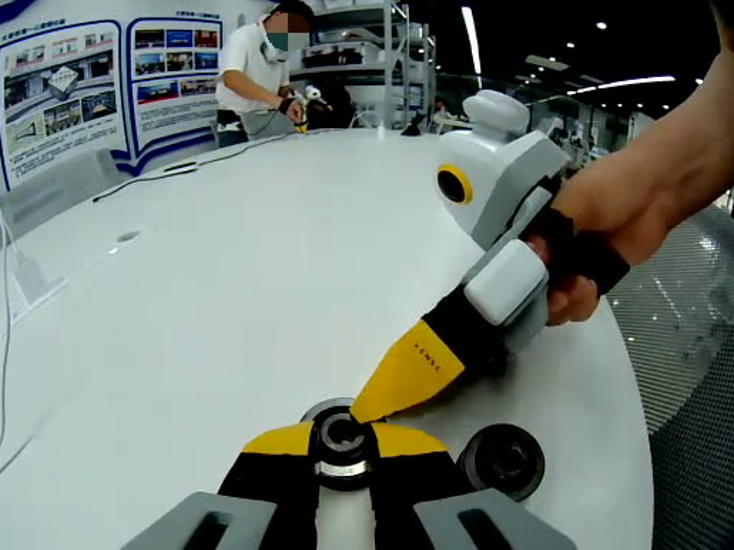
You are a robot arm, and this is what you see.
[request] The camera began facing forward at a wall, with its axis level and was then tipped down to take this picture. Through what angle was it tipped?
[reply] 32°.
